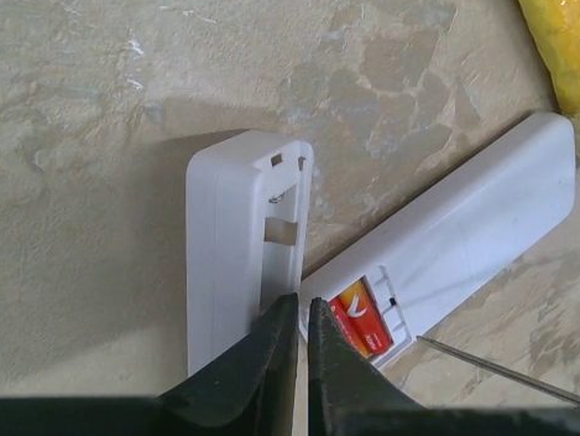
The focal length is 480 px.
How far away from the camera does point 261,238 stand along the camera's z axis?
12.5 cm

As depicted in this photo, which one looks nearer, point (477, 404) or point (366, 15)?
point (366, 15)

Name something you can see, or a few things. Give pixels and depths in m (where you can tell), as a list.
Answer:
- narrow white bar [228, 248]: 0.126 m
- remote control [470, 229]: 0.180 m
- thin stick [521, 378]
- red battery [359, 317]: 0.170 m
- counter [76, 76]: 0.115 m

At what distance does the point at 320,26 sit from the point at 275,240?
6.2 cm

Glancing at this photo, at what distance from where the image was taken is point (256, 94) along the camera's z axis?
0.14 metres

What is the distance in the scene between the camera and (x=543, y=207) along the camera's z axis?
0.643 feet

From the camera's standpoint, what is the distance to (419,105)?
165 millimetres

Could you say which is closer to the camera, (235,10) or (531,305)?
(235,10)

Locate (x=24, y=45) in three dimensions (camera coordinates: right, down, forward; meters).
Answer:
(-0.057, -0.037, 0.108)

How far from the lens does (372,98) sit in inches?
6.11

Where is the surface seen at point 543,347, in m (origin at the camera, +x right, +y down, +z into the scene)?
(0.163, 0.083, 0.294)

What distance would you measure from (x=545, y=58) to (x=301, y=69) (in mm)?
98

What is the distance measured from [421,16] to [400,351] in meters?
0.12

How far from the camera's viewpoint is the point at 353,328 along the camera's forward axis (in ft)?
0.56

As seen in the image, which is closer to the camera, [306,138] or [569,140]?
[306,138]

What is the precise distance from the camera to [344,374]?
0.284ft

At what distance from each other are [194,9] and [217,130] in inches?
1.22

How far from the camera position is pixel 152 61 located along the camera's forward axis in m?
0.12
